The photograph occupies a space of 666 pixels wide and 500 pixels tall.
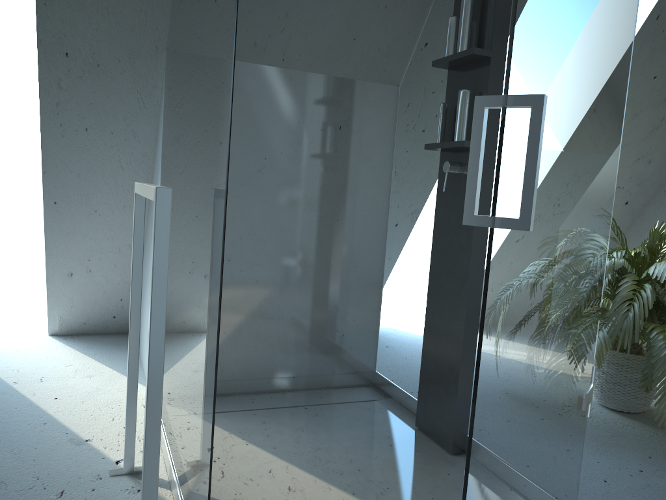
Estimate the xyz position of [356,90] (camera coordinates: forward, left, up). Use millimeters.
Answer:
(2497, -100, 688)

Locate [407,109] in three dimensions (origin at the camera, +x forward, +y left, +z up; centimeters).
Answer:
(250, -32, 61)

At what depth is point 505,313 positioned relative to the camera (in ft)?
2.40

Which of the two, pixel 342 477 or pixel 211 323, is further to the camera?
pixel 342 477

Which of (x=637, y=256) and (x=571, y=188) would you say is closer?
(x=571, y=188)

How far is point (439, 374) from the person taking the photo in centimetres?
210

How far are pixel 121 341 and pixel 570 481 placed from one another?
2.39 metres

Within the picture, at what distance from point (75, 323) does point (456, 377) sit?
2.10 meters

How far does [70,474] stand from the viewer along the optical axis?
5.54 ft

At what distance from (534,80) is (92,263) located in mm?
2557

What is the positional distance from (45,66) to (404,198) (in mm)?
1487

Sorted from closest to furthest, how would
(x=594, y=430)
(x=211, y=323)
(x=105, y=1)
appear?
1. (x=211, y=323)
2. (x=105, y=1)
3. (x=594, y=430)

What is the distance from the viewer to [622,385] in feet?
8.28

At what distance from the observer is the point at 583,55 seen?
95cm

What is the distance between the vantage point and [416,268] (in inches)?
93.9

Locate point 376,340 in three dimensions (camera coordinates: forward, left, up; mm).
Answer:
(2687, -205, -420)

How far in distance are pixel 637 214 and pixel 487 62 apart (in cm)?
237

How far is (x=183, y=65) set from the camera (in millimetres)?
1732

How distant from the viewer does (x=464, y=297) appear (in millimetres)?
1972

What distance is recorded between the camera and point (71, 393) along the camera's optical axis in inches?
90.7

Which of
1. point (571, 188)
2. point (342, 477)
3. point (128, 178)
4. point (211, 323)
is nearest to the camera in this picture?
point (571, 188)

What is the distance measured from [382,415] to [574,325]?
4.25 feet
